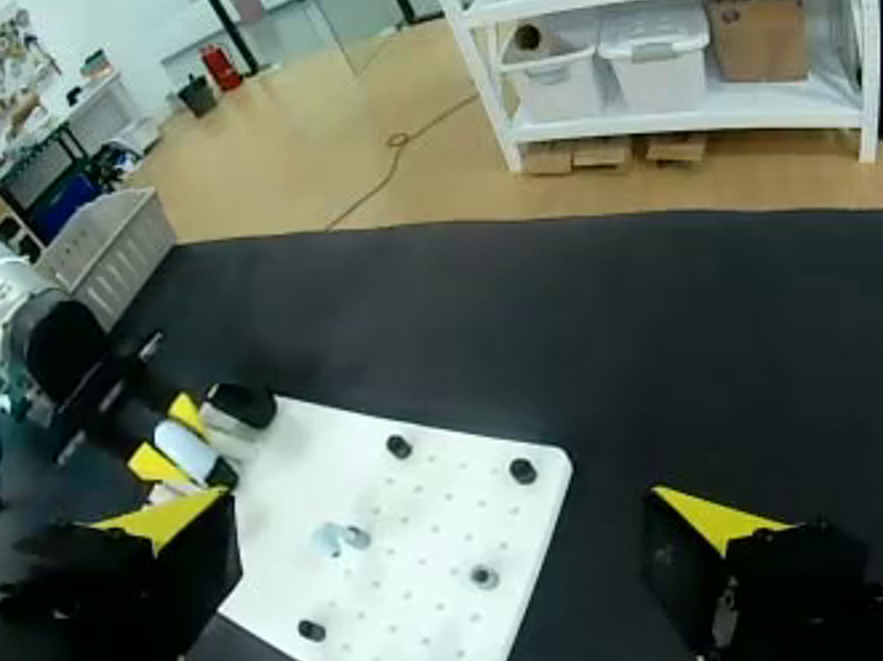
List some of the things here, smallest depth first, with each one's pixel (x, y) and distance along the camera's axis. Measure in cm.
1. white plastic basket: [110, 249], 58.6 cm
2. white metal shelf: [825, 97], 129.7 cm
3. white storage bin: [654, 54], 135.1 cm
4. white storage bin: [561, 86], 155.5 cm

